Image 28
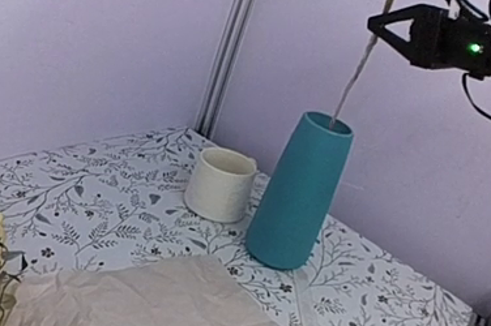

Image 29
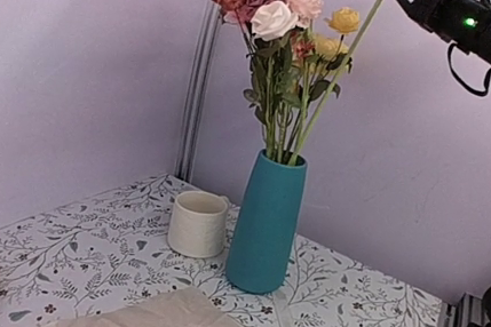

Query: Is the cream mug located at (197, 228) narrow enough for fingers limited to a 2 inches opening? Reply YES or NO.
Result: NO
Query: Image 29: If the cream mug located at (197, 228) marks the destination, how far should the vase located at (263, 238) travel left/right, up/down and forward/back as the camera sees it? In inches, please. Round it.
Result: 5 inches left, 0 inches up, 3 inches forward
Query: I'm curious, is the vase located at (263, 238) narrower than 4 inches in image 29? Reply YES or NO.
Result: YES
